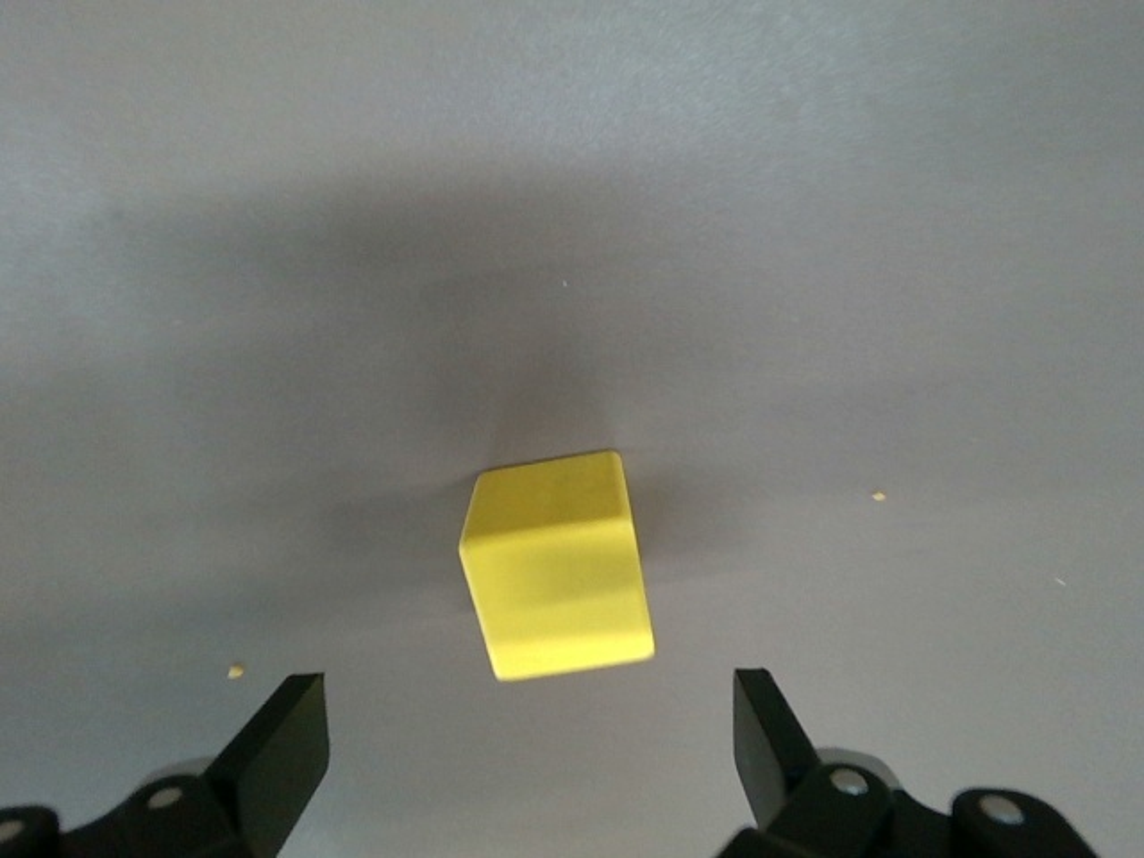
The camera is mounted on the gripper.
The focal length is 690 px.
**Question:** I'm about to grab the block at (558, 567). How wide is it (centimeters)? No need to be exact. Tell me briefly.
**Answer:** Best guess: 5 cm.

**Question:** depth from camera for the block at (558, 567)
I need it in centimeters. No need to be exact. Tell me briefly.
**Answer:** Roughly 19 cm from the viewpoint.

